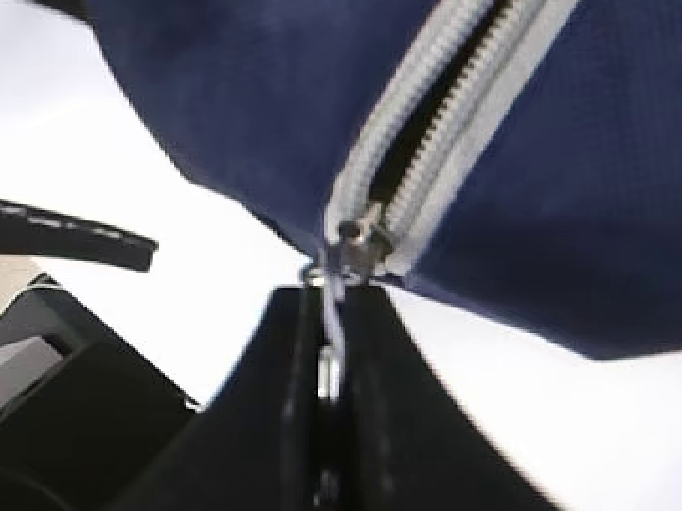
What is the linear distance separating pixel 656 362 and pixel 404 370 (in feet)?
0.884

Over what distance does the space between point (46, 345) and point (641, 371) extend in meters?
0.756

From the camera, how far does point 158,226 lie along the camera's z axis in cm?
35.4

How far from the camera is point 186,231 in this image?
0.353 meters

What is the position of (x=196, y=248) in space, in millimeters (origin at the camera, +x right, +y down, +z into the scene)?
(-55, -3, 352)

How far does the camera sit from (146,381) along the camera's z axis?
942 millimetres

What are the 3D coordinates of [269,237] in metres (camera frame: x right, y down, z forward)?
(-0.026, -0.007, 0.347)

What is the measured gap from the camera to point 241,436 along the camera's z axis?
0.277 feet

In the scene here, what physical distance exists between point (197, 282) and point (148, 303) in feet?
0.068

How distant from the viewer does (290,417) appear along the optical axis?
8.7 centimetres

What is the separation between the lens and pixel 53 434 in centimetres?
81.5

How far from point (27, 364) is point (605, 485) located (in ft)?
2.333

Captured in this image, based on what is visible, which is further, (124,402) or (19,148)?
(124,402)

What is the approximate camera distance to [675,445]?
0.341m

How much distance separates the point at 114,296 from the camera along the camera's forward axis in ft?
1.175

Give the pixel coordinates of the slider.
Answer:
[357,241]

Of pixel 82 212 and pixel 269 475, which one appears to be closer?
pixel 269 475
